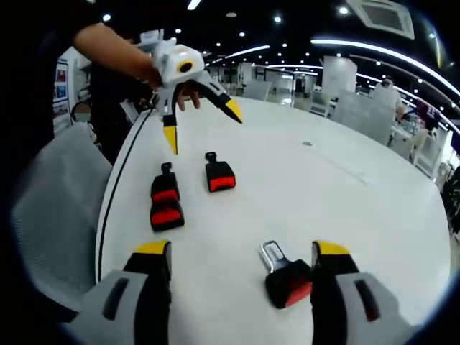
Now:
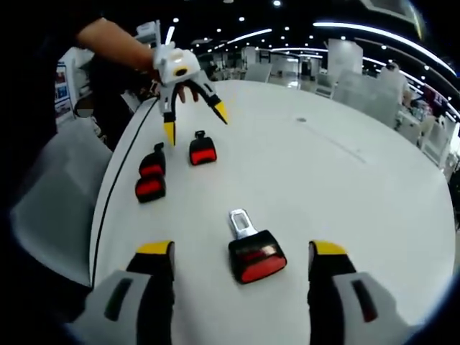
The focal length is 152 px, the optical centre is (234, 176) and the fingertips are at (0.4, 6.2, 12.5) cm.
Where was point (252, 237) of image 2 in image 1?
[291, 268]
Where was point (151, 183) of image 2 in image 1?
[168, 211]
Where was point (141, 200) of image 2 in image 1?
[156, 229]
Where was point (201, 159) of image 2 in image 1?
[219, 186]
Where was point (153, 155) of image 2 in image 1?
[163, 177]
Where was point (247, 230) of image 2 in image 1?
[280, 261]
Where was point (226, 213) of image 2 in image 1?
[256, 246]
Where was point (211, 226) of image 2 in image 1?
[242, 259]
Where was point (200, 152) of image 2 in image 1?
[218, 178]
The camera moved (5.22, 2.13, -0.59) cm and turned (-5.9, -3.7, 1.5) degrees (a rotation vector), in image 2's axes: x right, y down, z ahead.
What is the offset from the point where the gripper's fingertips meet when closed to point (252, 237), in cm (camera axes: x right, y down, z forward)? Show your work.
In image 1: (291, 268)
Lens distortion: too large to triangulate
Estimated depth ≈ 14.0 cm
Right of the camera ≈ 1.8 cm
Down from the camera ≈ 6.0 cm
From the fingertips = (right, down, depth) − fingertips = (1.8, 6.0, 14.0) − (0.4, 6.2, 12.5) = (1.4, -0.2, 1.5) cm
Between the fingers? maybe
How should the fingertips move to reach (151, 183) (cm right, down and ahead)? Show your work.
In image 1: (168, 211)
Lens distortion: too large to triangulate
Estimated depth ≈ 21.1 cm
Right of the camera ≈ -12.9 cm
Down from the camera ≈ 1.1 cm
From the fingertips = (right, down, depth) − fingertips = (-12.9, 1.1, 21.1) − (0.4, 6.2, 12.5) = (-13.3, -5.1, 8.6) cm
Between the fingers? no
